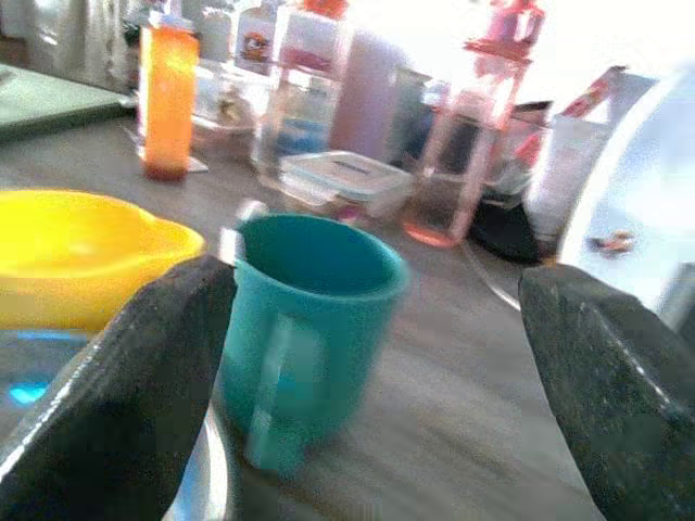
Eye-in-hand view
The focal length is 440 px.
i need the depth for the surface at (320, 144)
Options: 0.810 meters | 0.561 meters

0.561 meters

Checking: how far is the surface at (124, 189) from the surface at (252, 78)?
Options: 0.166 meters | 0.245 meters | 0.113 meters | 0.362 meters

0.245 meters

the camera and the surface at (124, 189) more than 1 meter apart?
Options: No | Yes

No

